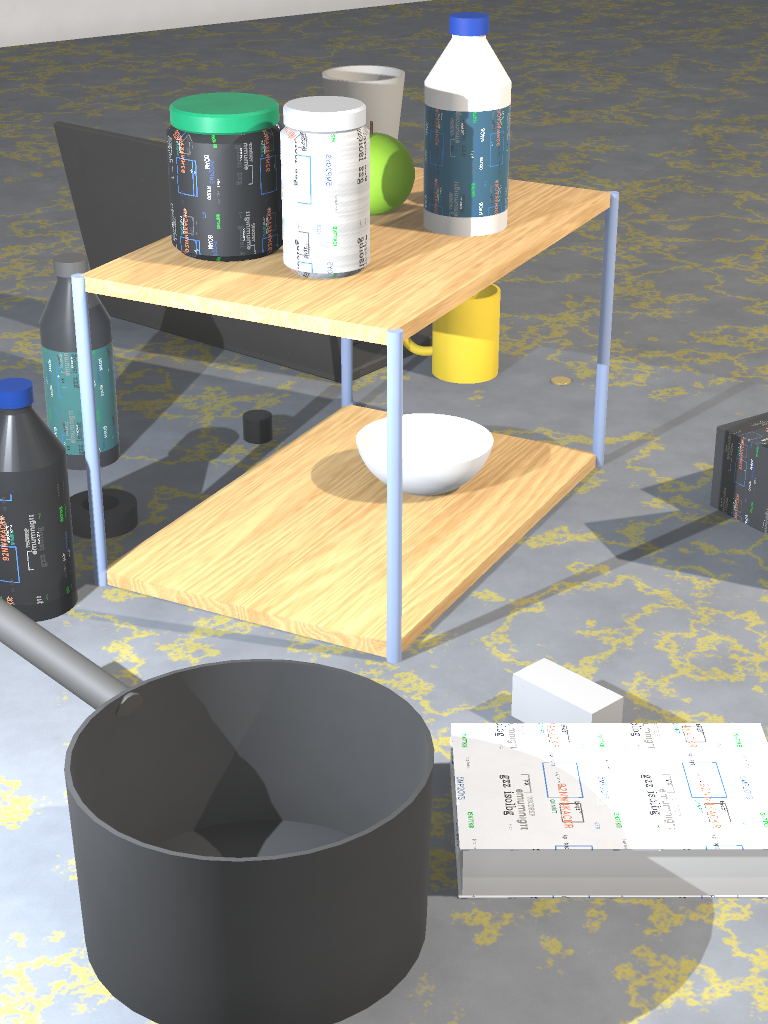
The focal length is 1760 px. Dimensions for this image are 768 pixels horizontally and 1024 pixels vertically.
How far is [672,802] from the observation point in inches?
41.41

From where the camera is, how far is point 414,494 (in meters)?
1.50

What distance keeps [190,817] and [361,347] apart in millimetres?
857

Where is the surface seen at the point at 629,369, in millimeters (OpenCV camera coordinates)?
(254, -147, 1821)

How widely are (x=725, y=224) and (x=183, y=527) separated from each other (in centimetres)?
113.0

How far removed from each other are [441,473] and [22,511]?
362 millimetres

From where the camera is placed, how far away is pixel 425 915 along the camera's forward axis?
98.2 cm

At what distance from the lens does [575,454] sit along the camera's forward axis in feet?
5.22

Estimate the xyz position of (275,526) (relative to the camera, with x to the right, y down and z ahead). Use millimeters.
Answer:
(-90, 12, 1453)

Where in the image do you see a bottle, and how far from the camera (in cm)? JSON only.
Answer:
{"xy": [67, 372], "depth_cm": 154.7}

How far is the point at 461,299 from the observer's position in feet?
4.12

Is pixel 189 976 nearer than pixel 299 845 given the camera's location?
Yes

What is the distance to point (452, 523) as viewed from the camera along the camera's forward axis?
57.42 inches

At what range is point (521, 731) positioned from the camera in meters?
1.12

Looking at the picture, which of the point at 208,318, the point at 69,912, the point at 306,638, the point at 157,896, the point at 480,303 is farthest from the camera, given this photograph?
the point at 208,318

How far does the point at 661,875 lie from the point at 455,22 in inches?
26.11

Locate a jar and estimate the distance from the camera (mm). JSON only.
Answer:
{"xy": [325, 186], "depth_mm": 1237}

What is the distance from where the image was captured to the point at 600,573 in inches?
55.16

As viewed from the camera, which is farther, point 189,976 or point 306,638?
point 306,638
